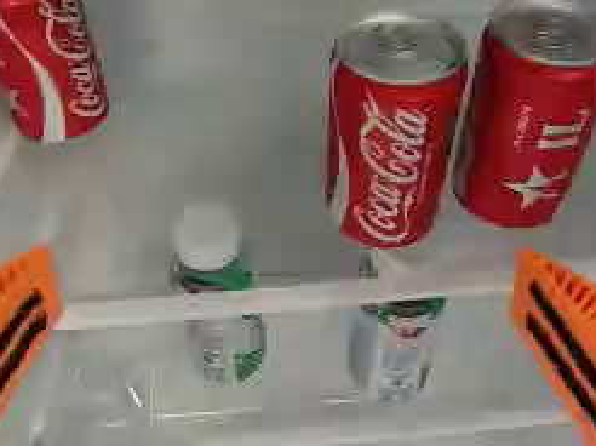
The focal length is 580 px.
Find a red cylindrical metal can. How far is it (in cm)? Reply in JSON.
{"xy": [398, 66], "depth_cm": 23.1}
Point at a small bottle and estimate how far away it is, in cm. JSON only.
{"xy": [209, 248], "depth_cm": 34.0}
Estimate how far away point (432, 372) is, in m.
0.421
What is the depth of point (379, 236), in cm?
27.9
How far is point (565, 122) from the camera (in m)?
0.250
